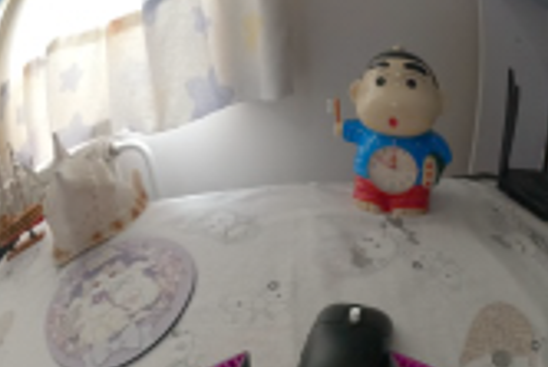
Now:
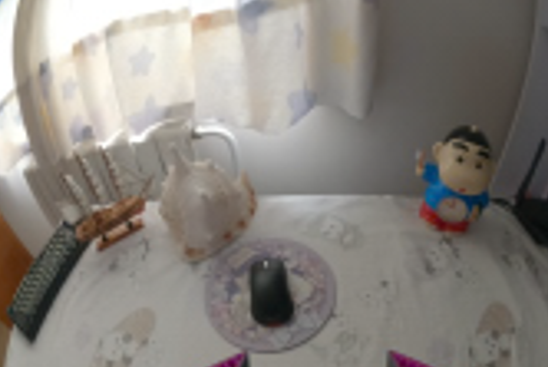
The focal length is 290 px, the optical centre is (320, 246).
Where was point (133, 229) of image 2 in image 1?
[35, 239]
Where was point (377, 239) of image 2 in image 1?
[279, 228]
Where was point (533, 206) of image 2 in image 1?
[524, 177]
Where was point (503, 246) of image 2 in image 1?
[491, 225]
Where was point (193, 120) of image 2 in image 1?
[112, 135]
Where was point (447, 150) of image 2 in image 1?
[365, 83]
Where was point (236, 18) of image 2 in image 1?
[141, 17]
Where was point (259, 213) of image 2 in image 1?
[144, 215]
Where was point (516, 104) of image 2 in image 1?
[477, 71]
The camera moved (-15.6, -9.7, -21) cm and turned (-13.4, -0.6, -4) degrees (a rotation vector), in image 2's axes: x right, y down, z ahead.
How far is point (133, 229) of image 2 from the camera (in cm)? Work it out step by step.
Same point in image 1: (35, 239)
Lens distortion: too large to triangulate
Estimated depth ≈ 54.9 cm
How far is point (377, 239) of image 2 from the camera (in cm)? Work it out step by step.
Same point in image 1: (279, 228)
Lens distortion: small
Corrected for the turn = (279, 228) rotated by (13.4, 0.6, 4) degrees = (284, 155)
Disparity in x = 284 - 377 = -93 px
Pixels from centre = 284 - 320 = -36 px
Depth = (focal length * move right - pixels from centre * move ahead) / disparity = (290 * (-15.6) - (-36) * (-21)) / (-93) = (-4524 - 756) / (-93) = -5280 / (-93) = 56.8 cm
